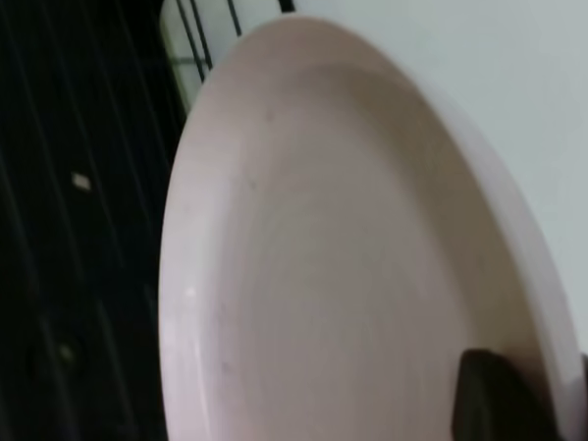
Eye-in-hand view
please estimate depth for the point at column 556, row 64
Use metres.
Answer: approx. 0.305m
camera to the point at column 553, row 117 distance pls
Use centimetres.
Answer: approx. 31.2cm
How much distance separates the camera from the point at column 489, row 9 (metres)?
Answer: approx. 0.322m
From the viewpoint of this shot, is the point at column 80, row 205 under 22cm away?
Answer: no
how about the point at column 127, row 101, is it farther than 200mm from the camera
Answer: yes
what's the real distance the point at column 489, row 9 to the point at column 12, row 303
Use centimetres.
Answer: approx. 33.4cm
